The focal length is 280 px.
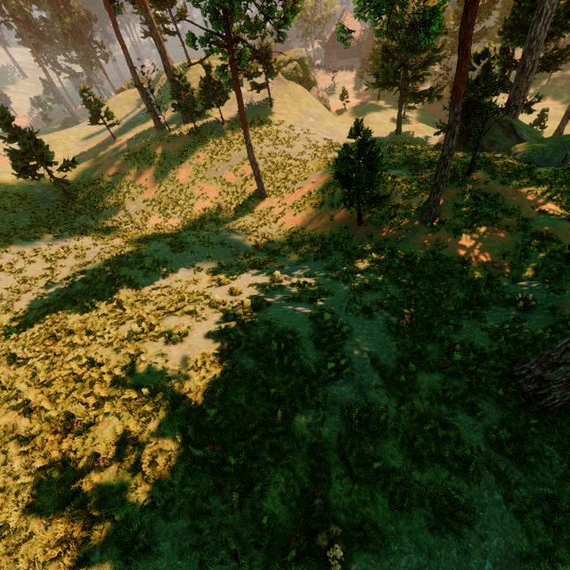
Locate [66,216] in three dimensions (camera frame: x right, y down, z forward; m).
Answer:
(-20.97, -6.53, 27.33)

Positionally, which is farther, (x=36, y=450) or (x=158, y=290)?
(x=158, y=290)

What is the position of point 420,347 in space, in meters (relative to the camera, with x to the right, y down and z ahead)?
(4.37, 2.02, 9.17)

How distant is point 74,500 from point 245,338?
464 cm

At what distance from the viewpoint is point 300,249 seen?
750 inches

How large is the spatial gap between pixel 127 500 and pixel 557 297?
14826 mm

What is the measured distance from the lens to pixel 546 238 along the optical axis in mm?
13383

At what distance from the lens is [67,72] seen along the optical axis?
75375mm

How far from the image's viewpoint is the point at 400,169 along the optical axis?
69.6 ft

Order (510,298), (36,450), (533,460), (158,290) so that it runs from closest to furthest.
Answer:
(36,450), (533,460), (510,298), (158,290)

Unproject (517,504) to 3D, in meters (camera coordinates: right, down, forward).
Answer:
(4.99, 4.71, 6.11)

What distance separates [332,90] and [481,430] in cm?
7694

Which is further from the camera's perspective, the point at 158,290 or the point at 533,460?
the point at 158,290

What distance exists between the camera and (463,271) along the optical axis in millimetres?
13258

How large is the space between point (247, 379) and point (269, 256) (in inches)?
491

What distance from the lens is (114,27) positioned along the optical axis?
28469 mm

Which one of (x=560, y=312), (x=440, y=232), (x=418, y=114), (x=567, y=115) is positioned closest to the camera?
(x=560, y=312)

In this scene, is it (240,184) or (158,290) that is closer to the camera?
(158,290)

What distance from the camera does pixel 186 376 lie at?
7.06 meters

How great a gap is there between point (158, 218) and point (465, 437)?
2721cm

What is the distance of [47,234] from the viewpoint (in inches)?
915

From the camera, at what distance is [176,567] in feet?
15.3

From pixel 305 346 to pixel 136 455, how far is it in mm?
4637
